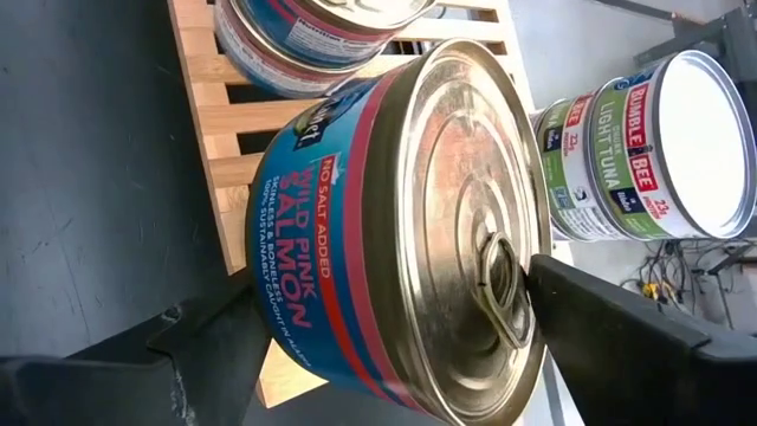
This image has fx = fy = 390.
**Tell me the sideways offset of the pink salmon can @ (354,225) relative to the end effector. [millimetres] Positive means right.**
-15

**So how far away from us is the pink salmon can @ (354,225) in this picture? [millimetres]**
71

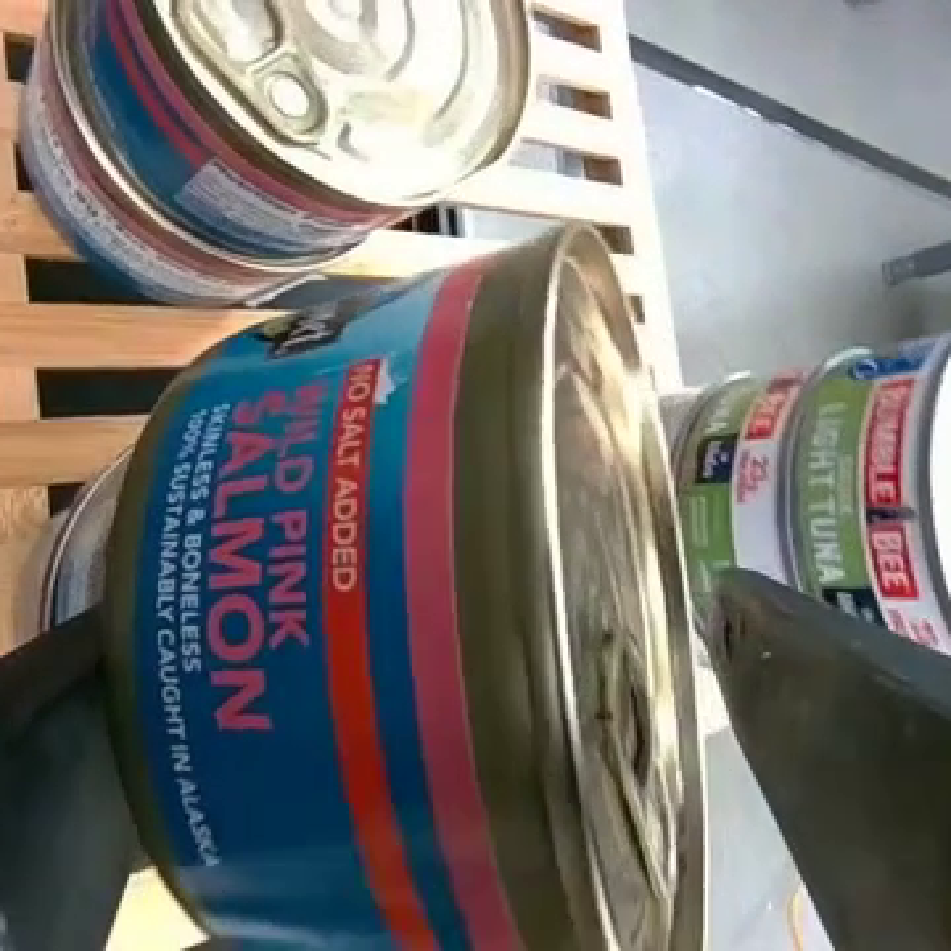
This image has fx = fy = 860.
**Tell me the sideways offset of the blue pink salmon can @ (336,622) relative to the end effector. [millimetres] Use signs: + is right.**
-15

**So how far away from us is the blue pink salmon can @ (336,622) in this picture? [millimetres]**
72

